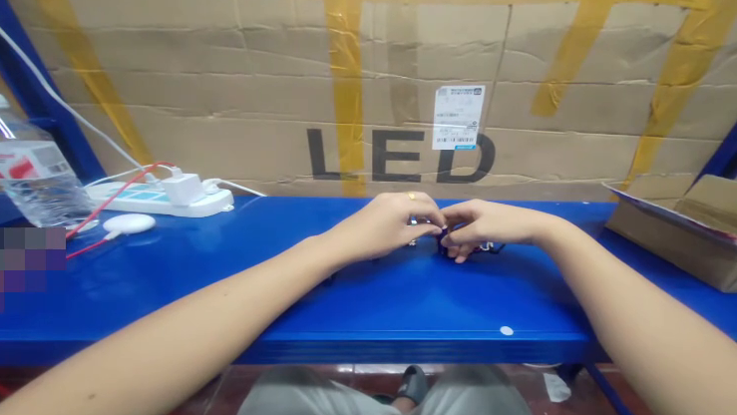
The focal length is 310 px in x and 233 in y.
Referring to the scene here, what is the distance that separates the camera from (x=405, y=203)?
0.312 m

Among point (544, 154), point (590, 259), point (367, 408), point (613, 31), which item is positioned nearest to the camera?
point (590, 259)

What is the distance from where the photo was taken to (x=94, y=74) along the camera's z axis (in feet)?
1.697

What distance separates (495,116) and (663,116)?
28.7 cm

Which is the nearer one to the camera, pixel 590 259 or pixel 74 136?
pixel 590 259

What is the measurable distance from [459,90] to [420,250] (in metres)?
0.334

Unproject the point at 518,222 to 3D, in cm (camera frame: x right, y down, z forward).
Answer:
(15.4, 2.0, 30.9)

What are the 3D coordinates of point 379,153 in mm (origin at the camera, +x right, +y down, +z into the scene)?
(22, -127, 570)

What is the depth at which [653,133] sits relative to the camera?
1.711 feet

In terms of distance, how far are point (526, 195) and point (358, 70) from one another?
41.9 cm

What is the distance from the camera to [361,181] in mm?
605

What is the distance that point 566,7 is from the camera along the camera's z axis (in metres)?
0.425

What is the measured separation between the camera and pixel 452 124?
20.79 inches

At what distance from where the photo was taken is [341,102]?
1.717 ft

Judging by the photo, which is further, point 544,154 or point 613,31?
point 544,154

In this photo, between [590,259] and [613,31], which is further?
[613,31]

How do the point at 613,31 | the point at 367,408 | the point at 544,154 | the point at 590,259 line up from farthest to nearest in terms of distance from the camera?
1. the point at 367,408
2. the point at 544,154
3. the point at 613,31
4. the point at 590,259

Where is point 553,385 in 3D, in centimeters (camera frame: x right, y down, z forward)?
(61.0, 77.1, 93.4)

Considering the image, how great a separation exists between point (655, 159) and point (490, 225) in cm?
48.4

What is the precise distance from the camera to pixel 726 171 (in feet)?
1.716

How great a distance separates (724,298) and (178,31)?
32.41 inches

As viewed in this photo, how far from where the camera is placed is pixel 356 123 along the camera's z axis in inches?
21.25

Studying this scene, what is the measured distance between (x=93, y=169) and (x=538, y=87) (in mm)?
768
